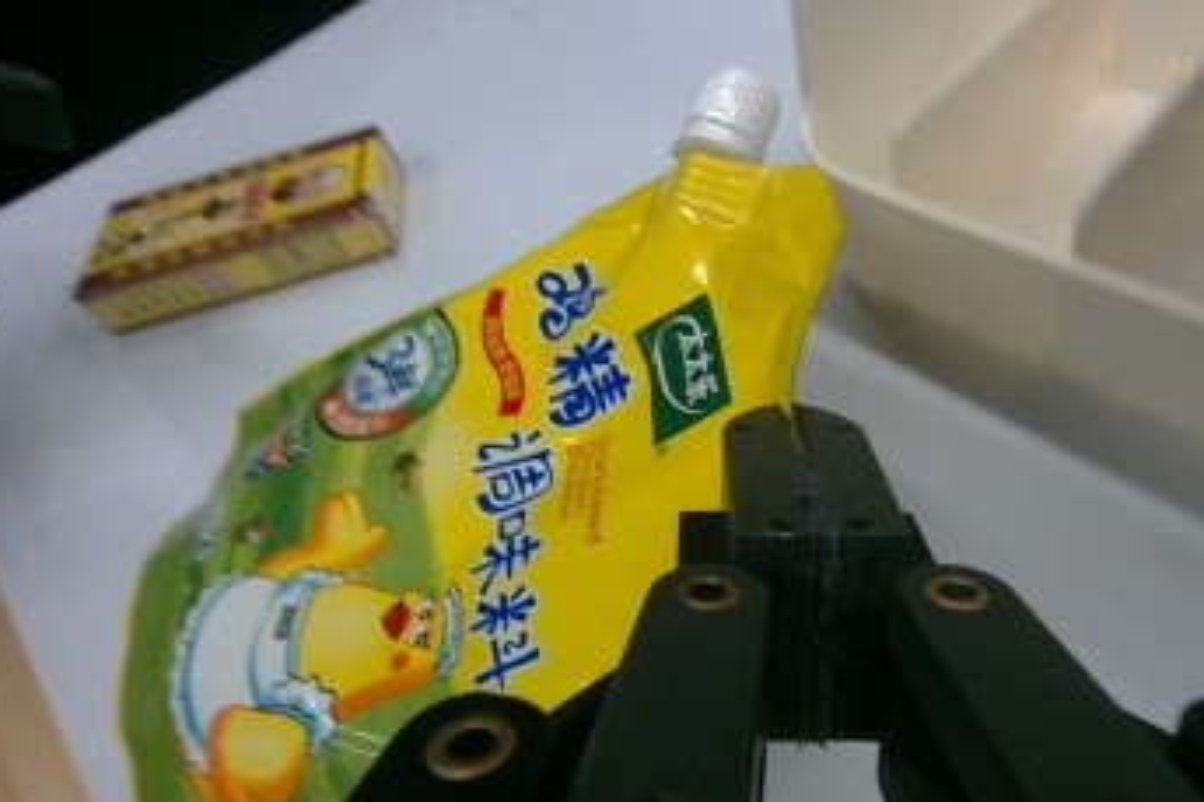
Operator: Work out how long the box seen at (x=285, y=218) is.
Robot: Roughly 12.3cm at its longest.
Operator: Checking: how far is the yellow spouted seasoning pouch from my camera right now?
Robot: Looks like 13.9cm.
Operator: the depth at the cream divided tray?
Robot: Looks like 19.5cm.
